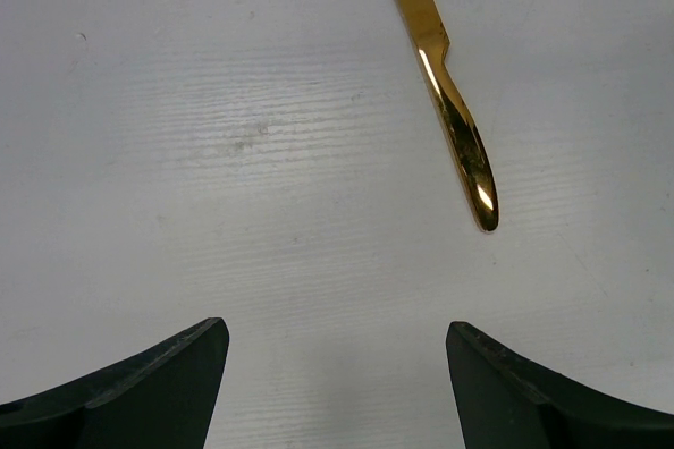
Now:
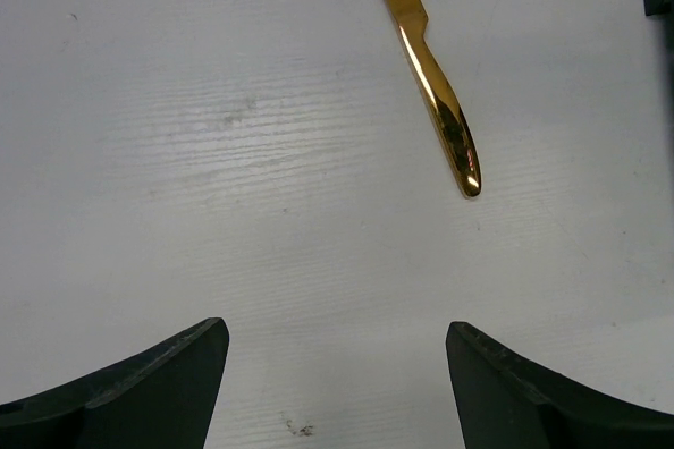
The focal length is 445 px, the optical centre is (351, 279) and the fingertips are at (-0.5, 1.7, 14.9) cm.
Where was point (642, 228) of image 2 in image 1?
[667, 266]
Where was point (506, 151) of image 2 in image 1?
[526, 183]
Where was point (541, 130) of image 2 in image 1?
[565, 162]
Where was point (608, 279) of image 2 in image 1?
[628, 318]
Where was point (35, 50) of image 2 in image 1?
[43, 70]
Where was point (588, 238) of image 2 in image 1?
[609, 275]
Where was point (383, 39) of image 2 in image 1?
[402, 62]
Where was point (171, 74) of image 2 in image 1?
[181, 97]
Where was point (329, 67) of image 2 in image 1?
[344, 92]
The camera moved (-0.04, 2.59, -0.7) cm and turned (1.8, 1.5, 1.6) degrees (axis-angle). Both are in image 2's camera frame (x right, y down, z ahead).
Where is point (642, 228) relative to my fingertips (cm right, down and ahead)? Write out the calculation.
In image 1: (667, 266)
Lens distortion: small
With the camera's turn undone = (667, 266) rotated by (-1.8, -1.5, -1.6) degrees = (649, 272)
Disparity in y = 272 − 228 = 44 px
Pixels from centre = 272 − 279 = -7 px
Depth = (focal length × move down − pixels from centre × move ahead) ÷ disparity = (445 × 2.59 − (-7) × (-0.7)) ÷ 44 = (1152.55 − 4.9) ÷ 44 = 1147.65 ÷ 44 = 26.1 cm
Right of the camera ≈ 17.3 cm
Down from the camera ≈ -3.0 cm
Offset = (right, down, depth) − fingertips = (17.3, -3.0, 26.1) − (-0.5, 1.7, 14.9) = (17.8, -4.7, 11.2) cm
Is that point where the fingertips would close? no
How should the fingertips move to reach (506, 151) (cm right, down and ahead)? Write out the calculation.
In image 1: (526, 183)
Lens distortion: small
With the camera's turn undone = (526, 183) rotated by (-1.8, -1.5, -1.6) degrees = (509, 194)
Disparity in y = 194 − 151 = 43 px
Pixels from centre = 194 − 279 = -85 px
Depth = (focal length × move down − pixels from centre × move ahead) ÷ disparity = (445 × 2.59 − (-85) × (-0.7)) ÷ 43 = (1152.55 − 59.5) ÷ 43 = 1093.05 ÷ 43 = 25.4 cm
Right of the camera = (x − centre x) × depth ÷ focal length = (506 − 351) × 25.4 ÷ 445 = 8.8 cm
Down from the camera = (y − centre y) × depth ÷ focal length = (151 − 279) × 25.4 ÷ 445 = -7.3 cm
Offset = (right, down, depth) − fingertips = (8.8, -7.3, 25.4) − (-0.5, 1.7, 14.9) = (9.3, -9.0, 10.5) cm
Is that point where the fingertips would close? no
